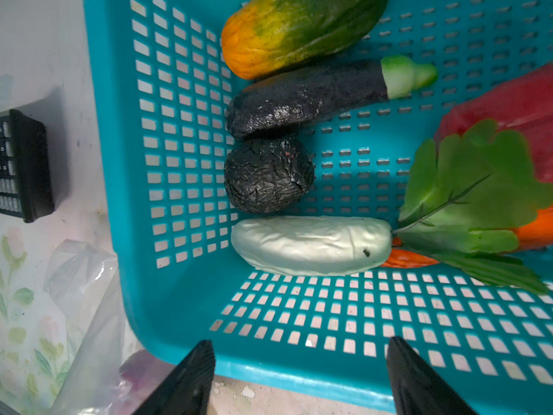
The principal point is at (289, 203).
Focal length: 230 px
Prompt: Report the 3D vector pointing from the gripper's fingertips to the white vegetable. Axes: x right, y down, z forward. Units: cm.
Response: -0.5, -3.1, 7.4

